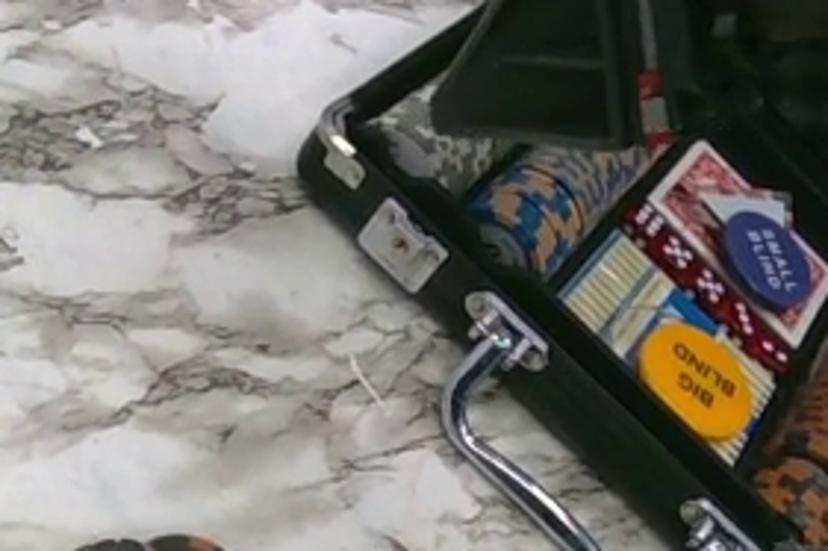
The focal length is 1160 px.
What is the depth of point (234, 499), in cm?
34.5
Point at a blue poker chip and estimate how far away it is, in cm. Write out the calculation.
Position in the image: (770, 263)
Opposite edges: (738, 216), (797, 304)
Span in pixels = √((797 − 738)² + (304 − 216)²) = 106 px
Real span ≈ 4.5 cm
Depth = focal length × real span ÷ span in pixels = 1160 × 4.5 ÷ 106 = 49.2 cm
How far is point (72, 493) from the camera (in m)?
0.320
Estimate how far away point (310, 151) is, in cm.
40.1
